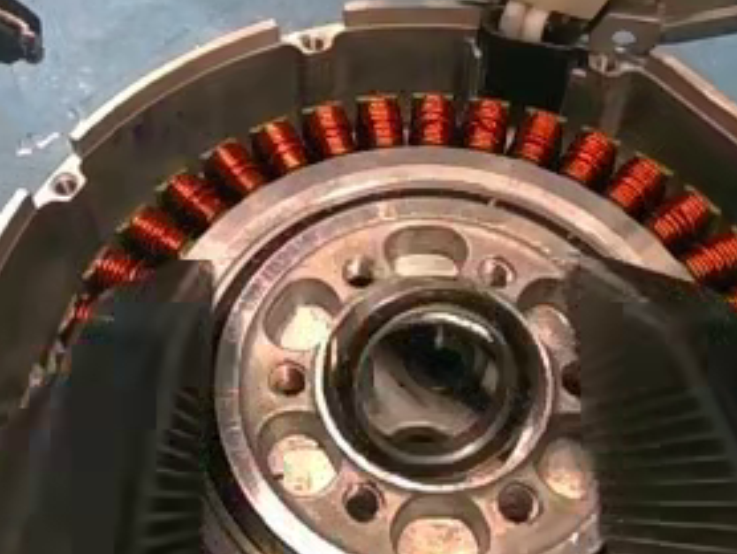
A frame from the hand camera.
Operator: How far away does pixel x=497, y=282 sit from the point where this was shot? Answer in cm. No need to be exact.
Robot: About 11 cm.
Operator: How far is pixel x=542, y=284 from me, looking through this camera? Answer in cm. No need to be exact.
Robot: About 10 cm.
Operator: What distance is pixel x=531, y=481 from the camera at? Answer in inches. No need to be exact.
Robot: About 4 in.
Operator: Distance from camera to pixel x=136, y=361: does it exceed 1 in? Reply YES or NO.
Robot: YES.
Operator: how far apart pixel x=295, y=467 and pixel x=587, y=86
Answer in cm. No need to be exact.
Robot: About 6 cm.
